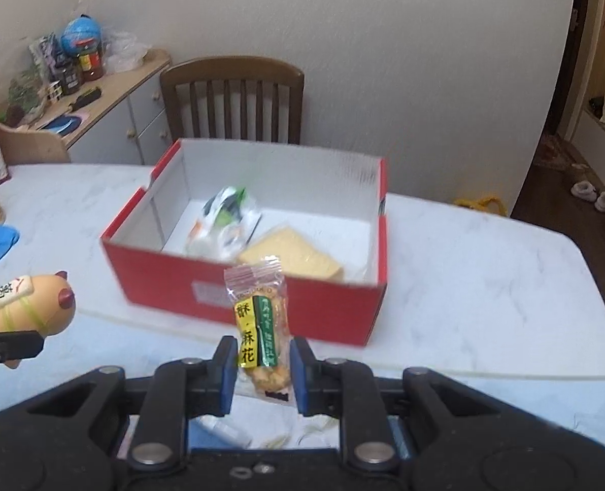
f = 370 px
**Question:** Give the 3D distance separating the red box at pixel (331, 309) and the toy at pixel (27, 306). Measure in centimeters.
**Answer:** about 25.5 cm

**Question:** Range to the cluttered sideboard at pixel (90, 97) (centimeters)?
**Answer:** about 81.8 cm

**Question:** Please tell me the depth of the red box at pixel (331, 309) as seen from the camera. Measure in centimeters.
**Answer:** about 34.8 cm

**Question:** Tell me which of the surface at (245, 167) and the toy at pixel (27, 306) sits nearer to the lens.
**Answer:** the toy at pixel (27, 306)

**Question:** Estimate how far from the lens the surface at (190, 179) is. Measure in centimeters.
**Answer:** about 53.4 cm

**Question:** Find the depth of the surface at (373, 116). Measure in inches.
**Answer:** about 46.9 in

